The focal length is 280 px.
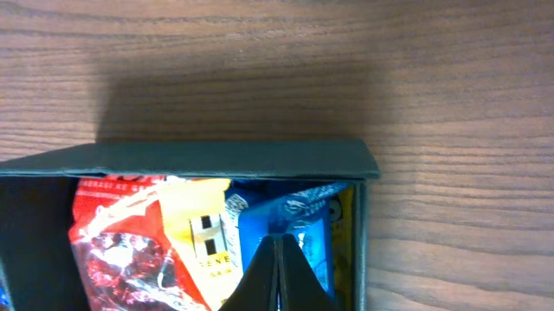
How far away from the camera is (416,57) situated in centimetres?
15.8

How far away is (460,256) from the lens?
0.176 metres

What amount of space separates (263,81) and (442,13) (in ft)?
0.349

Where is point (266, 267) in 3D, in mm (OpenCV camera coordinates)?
(-2, 29, 72)

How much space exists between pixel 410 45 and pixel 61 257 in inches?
9.97

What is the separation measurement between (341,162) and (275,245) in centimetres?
5.6

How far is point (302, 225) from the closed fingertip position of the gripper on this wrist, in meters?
0.028

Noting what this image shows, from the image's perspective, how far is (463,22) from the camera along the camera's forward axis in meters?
0.149

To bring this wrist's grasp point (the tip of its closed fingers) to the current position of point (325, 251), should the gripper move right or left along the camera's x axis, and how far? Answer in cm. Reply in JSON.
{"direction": "right", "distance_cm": 2.3}

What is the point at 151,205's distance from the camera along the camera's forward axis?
16.9 cm

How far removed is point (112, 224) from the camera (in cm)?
17.5

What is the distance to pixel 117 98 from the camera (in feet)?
0.670

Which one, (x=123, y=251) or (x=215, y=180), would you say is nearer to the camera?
(x=215, y=180)

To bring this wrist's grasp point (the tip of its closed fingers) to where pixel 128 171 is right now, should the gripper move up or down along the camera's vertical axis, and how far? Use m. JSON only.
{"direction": "up", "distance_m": 0.027}

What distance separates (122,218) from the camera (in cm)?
17.3

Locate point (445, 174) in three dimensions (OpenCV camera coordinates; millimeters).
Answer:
(103, 12, 168)

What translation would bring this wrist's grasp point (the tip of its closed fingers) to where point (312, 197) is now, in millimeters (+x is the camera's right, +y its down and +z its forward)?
(16, -16, 27)

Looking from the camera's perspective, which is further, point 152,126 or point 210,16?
point 152,126

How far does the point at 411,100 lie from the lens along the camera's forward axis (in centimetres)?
16.3

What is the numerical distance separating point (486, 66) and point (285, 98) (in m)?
0.113

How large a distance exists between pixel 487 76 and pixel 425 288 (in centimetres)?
13.7

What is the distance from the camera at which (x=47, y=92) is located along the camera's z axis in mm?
217

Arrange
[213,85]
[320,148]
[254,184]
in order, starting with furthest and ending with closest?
[213,85] > [320,148] > [254,184]

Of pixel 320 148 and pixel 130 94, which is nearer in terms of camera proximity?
pixel 320 148

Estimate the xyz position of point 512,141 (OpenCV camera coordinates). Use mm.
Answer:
(134, -7, 156)

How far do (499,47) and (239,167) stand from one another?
0.497 ft

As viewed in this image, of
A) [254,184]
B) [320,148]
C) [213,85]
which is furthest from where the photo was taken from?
[213,85]
